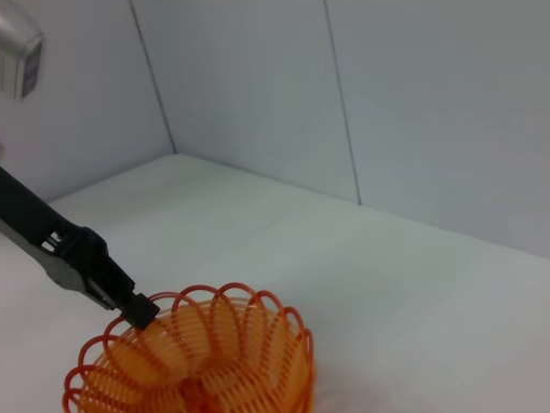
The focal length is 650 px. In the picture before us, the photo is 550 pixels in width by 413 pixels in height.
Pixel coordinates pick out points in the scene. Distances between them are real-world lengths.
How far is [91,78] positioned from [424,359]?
2.070 ft

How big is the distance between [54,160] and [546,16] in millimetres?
653

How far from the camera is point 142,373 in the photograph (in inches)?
17.25

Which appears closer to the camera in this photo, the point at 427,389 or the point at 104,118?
the point at 427,389

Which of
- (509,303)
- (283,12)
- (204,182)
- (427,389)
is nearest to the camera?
(427,389)

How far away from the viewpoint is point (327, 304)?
502 mm

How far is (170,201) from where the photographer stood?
781 millimetres

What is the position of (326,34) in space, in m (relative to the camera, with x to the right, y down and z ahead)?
(0.047, -0.156, 0.591)

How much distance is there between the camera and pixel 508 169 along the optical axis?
0.486 m

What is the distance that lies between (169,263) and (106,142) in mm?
339

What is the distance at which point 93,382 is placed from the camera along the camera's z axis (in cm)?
41.0

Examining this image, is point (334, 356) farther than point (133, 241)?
No

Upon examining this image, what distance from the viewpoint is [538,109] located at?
44.6 cm

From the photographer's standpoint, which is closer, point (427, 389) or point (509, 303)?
point (427, 389)

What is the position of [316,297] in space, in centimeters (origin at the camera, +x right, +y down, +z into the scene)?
(3.2, 7.2, 51.6)

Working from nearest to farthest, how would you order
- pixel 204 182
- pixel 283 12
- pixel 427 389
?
pixel 427 389 → pixel 283 12 → pixel 204 182

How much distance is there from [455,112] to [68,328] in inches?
14.24

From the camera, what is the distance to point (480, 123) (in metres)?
0.491

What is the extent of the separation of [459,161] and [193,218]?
0.310 metres

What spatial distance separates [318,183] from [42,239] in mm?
354

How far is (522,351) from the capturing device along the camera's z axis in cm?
40.7

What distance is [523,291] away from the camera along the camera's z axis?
0.464 metres

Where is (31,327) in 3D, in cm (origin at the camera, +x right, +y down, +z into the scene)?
(-20.9, 10.3, 57.4)
